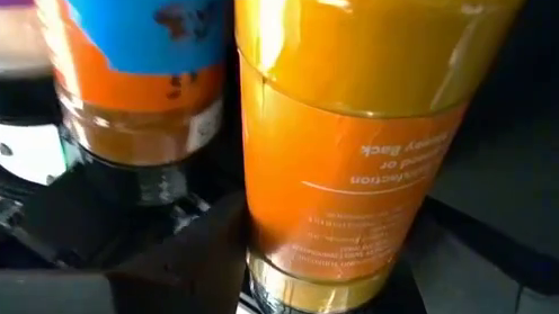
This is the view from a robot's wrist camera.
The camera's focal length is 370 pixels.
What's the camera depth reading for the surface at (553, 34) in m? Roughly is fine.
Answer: 0.07 metres.
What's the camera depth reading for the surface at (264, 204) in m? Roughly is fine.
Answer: 0.08 metres.
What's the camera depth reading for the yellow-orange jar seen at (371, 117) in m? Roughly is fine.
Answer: 0.06 metres.
